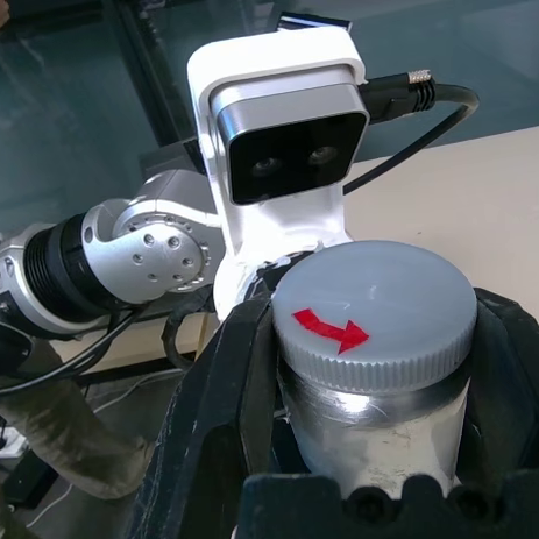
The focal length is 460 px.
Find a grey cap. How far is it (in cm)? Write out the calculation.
Pixel: (376, 314)
Endpoints: (274, 317), (475, 317)
Size in the image = 475 - 274 = 201 px
Real size: about 5.0 cm
Distance from the camera = focal length * real size / size in the image = 460 * 5.0 / 201 = 11.4 cm
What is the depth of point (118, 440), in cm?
111.6
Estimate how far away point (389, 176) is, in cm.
63.4
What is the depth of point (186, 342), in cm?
147.3
